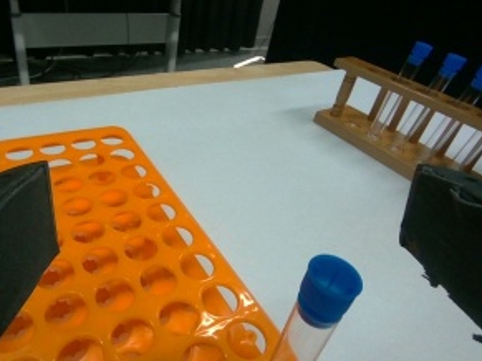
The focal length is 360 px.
Putting the blue cap @ (332,283) into the spot the test tube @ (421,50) currently occupies means moving it which way in the image, right or left? Answer: right
Which way would a fan aimed from the test tube at the blue cap @ (332,283) push the air, right or left as seen by the camera? Answer: left
